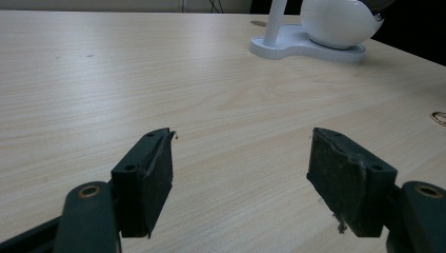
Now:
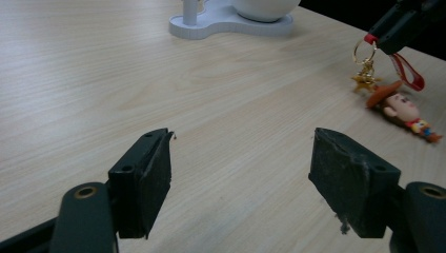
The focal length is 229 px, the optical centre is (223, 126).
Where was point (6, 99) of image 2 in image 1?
[131, 91]
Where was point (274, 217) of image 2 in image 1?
hidden
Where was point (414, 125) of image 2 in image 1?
out of view
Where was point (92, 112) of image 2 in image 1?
[195, 108]
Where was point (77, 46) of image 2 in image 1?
[175, 56]
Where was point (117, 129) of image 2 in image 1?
[218, 124]
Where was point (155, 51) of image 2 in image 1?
[239, 65]
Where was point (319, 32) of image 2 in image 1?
[391, 62]
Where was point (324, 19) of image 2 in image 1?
[395, 51]
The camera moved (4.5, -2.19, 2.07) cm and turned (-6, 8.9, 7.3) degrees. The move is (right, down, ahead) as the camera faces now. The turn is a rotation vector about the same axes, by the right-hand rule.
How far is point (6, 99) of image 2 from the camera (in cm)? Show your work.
In image 1: (131, 91)
Lens distortion: small
Corrected for the turn = (131, 91) rotated by (6, -8.9, -7.3) degrees = (78, 78)
Disparity in x = 78 − 6 = 72 px
Pixels from centre = 78 − 223 = -145 px
Depth = (focal length × move right − pixels from centre × move ahead) / disparity = (229 × 4.5 − (-145) × 2.07) / 72 = (1030.5 − (-300.15)) / 72 = 1330.65 / 72 = 18.5 cm
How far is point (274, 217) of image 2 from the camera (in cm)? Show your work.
In image 1: hidden, so can't triangulate
Estimated depth ≈ 14.0 cm
